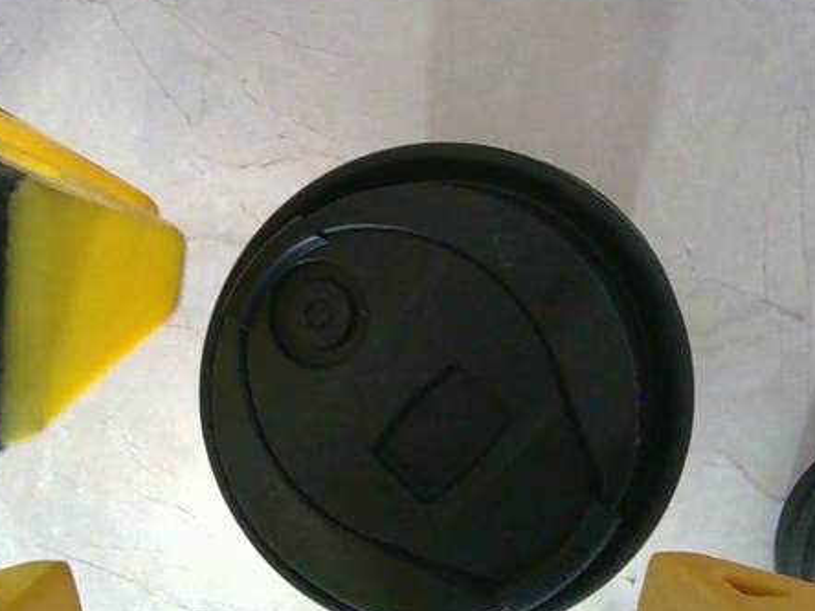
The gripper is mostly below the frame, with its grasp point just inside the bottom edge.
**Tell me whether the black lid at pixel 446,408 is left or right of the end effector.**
Right

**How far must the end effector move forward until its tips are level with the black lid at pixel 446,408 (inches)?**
~1.2 inches

